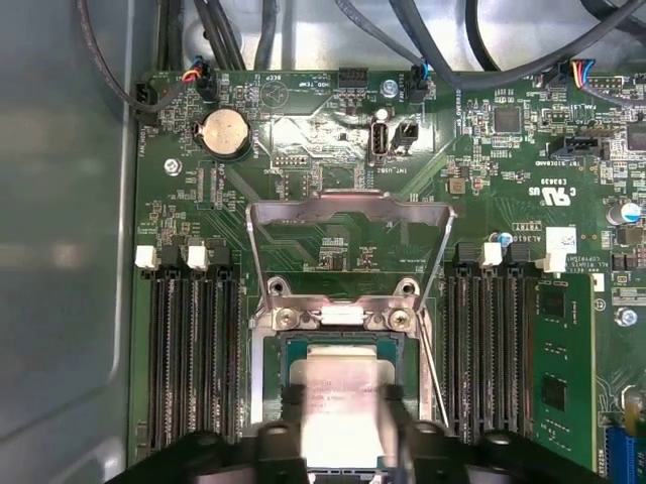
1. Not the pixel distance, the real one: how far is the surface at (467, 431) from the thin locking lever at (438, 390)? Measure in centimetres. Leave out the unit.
2.0
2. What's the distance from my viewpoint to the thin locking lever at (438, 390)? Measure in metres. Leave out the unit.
0.166
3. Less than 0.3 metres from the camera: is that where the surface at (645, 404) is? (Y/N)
Y.
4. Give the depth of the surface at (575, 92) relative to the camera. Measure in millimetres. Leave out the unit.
175
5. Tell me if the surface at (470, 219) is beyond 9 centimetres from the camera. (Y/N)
Y.
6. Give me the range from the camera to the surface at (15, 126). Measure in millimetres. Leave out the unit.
110
